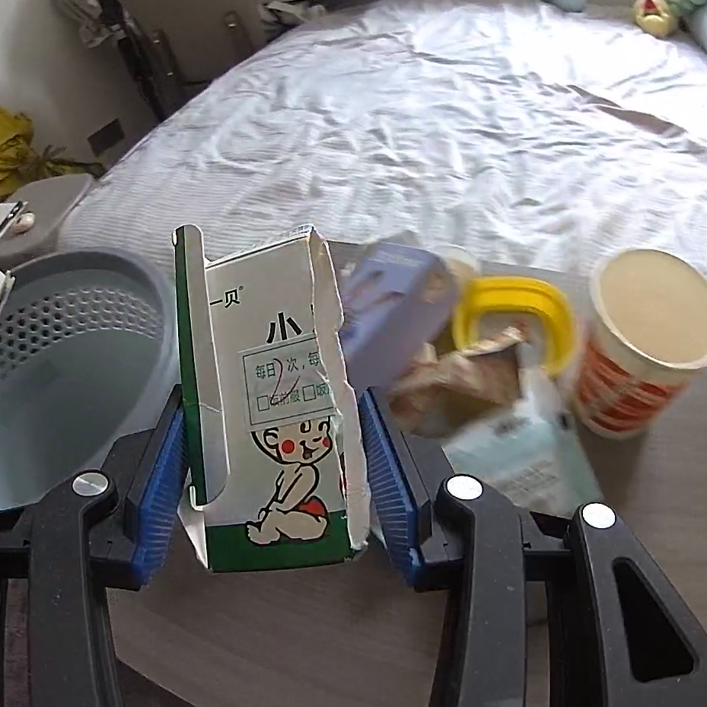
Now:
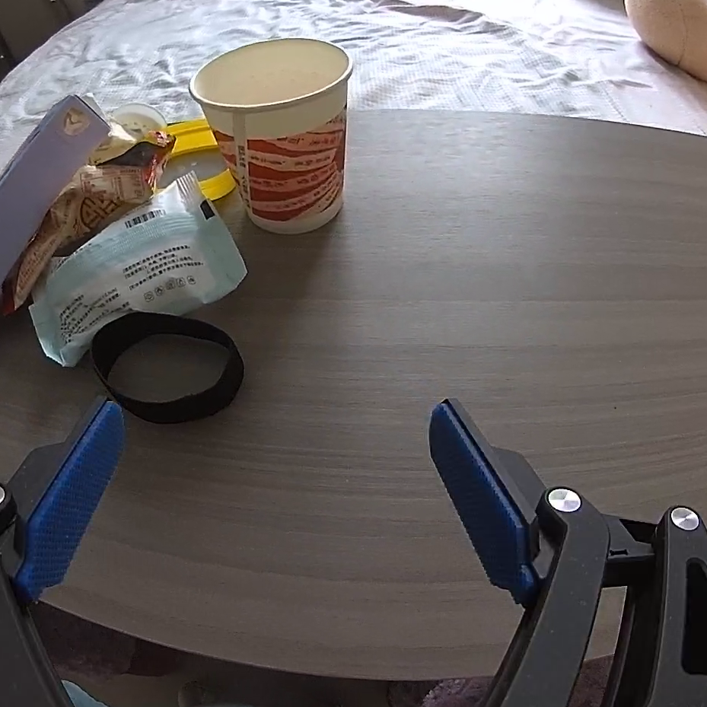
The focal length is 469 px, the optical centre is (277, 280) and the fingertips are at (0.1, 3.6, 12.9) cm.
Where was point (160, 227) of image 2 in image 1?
[530, 441]
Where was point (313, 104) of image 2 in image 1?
[704, 366]
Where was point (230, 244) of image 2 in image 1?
[582, 461]
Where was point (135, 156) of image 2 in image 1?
[508, 354]
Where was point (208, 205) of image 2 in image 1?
[569, 418]
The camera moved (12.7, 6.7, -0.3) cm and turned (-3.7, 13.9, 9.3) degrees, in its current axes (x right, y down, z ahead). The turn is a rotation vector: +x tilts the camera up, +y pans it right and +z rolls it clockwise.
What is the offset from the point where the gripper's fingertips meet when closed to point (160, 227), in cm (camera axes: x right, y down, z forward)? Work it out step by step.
Same point in image 1: (530, 441)
Lens distortion: too large to triangulate
Depth ≈ 20.7 cm
Right of the camera = (x - centre x) * depth / focal length = (160 - 277) * 20.7 / 469 = -5.2 cm
Down from the camera = (y - centre y) * depth / focal length = (227 - 280) * 20.7 / 469 = -2.3 cm
From the fingertips = (right, down, depth) - fingertips = (-5.2, -2.3, 20.7) - (0.1, 3.6, 12.9) = (-5.3, -5.9, 7.8) cm
Between the fingers? no
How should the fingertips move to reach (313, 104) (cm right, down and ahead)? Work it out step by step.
Same point in image 1: (704, 366)
Lens distortion: too large to triangulate
Depth ≈ 17.3 cm
Right of the camera ≈ 1.4 cm
Down from the camera ≈ -6.8 cm
From the fingertips = (right, down, depth) - fingertips = (1.4, -6.8, 17.3) - (0.1, 3.6, 12.9) = (1.3, -10.4, 4.4) cm
Between the fingers? no
